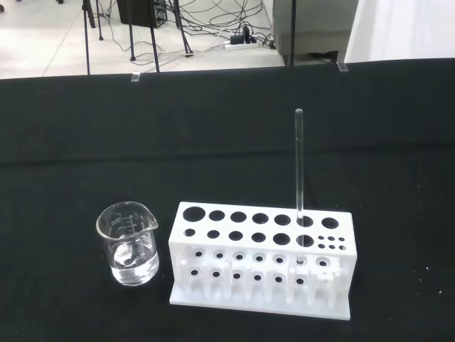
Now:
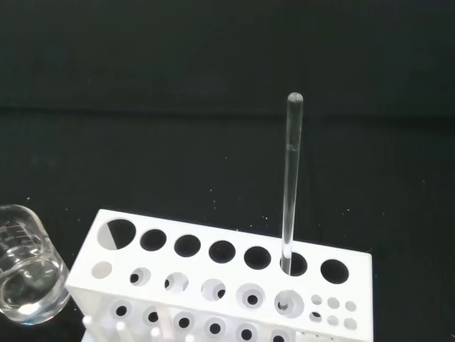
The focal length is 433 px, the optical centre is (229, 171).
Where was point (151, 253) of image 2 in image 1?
[217, 222]
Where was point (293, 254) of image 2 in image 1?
[304, 216]
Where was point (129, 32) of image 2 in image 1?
[166, 106]
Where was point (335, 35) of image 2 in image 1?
[315, 98]
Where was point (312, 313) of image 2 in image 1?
[319, 244]
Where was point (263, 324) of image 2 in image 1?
[290, 252]
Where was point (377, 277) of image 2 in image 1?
[360, 243]
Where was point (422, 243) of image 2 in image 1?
[388, 221]
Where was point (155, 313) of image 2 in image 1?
[216, 273]
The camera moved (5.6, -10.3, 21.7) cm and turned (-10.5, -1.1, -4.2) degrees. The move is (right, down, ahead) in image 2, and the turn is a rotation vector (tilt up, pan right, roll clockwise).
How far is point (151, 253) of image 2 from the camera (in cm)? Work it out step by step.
Match in image 1: (217, 222)
Lens distortion: small
With the camera's turn undone = (217, 222) rotated by (10.5, 1.1, 4.2) degrees = (225, 142)
Parallax in y = 142 - 253 = -111 px
Pixels from centre = 142 - 171 = -29 px
Depth = (focal length * move down - pixels from centre * move ahead) / parallax = (433 * (-10.3) - (-29) * 21.7) / (-111) = (-4459.9 - (-629.3)) / (-111) = -3830.6 / (-111) = 34.5 cm
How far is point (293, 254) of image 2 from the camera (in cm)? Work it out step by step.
Match in image 1: (304, 216)
Lens distortion: small
With the camera's turn undone = (304, 216) rotated by (10.5, 1.1, 4.2) degrees = (312, 142)
Parallax in y = 142 - 254 = -112 px
Pixels from centre = 142 - 171 = -29 px
Depth = (focal length * move down - pixels from centre * move ahead) / parallax = (433 * (-10.3) - (-29) * 21.7) / (-112) = (-4459.9 - (-629.3)) / (-112) = -3830.6 / (-112) = 34.2 cm
